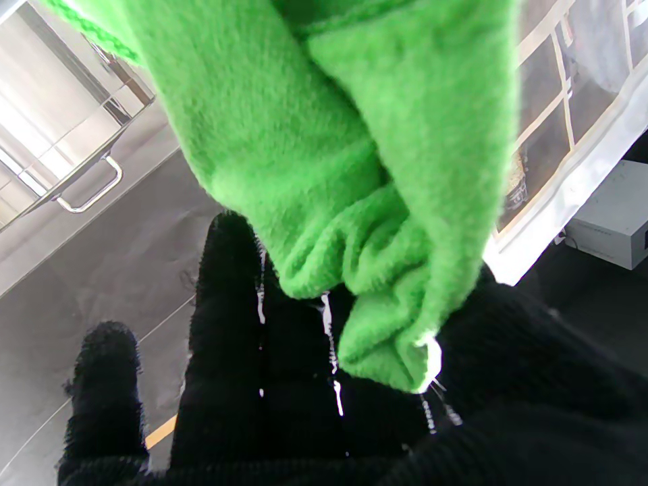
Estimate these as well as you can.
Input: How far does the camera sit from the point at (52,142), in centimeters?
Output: 42.7 centimeters
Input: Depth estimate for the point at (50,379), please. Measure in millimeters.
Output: 499 millimeters
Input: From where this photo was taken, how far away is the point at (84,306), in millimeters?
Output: 492 millimeters
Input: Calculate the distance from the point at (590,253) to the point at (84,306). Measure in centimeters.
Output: 255.2 centimeters
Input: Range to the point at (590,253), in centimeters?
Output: 222.1 centimeters
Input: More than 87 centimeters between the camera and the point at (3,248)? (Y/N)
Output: N
